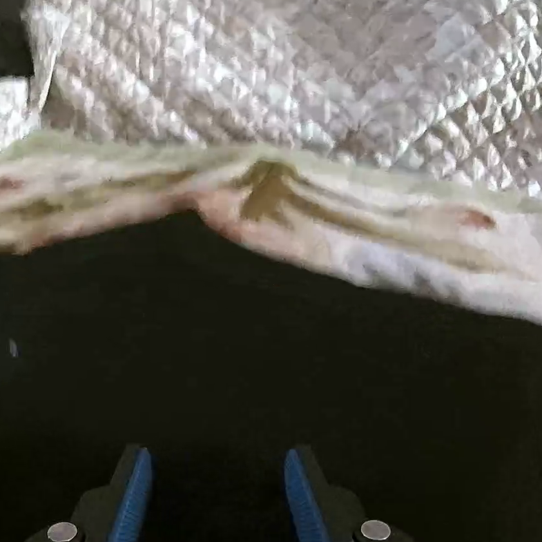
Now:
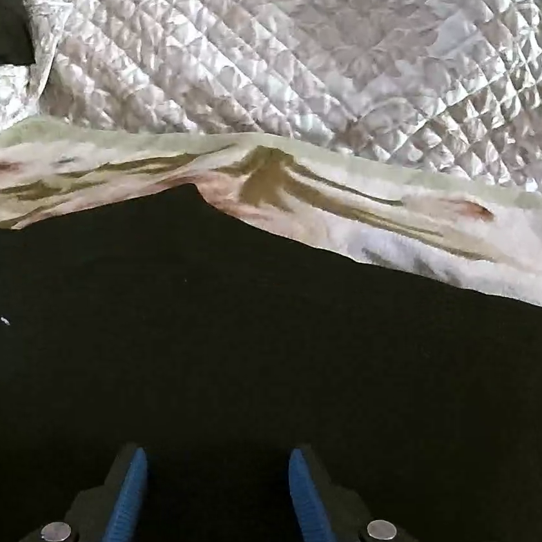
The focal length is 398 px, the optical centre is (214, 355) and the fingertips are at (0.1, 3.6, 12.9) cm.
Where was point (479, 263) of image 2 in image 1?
[480, 275]
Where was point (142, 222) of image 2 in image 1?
[142, 239]
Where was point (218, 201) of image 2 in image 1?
[218, 221]
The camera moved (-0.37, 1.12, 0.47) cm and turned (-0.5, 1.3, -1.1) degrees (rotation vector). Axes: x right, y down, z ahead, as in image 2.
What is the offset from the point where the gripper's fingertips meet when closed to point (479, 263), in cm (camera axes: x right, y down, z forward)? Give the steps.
Match in image 1: (480, 275)
Lens distortion: too large to triangulate
Depth by eye: about 23.5 cm
Right of the camera: about 19.1 cm
Down from the camera: about -6.7 cm
From the fingertips = (right, down, depth) - fingertips = (19.1, -6.7, 23.5) - (0.1, 3.6, 12.9) = (19.0, -10.3, 10.6) cm
Between the fingers? no
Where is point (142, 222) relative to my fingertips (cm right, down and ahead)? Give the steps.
Match in image 1: (142, 239)
Lens distortion: too large to triangulate
Depth by eye: about 22.8 cm
Right of the camera: about -4.4 cm
Down from the camera: about -8.1 cm
From the fingertips = (right, down, depth) - fingertips = (-4.4, -8.1, 22.8) - (0.1, 3.6, 12.9) = (-4.5, -11.7, 9.9) cm
Between the fingers? no
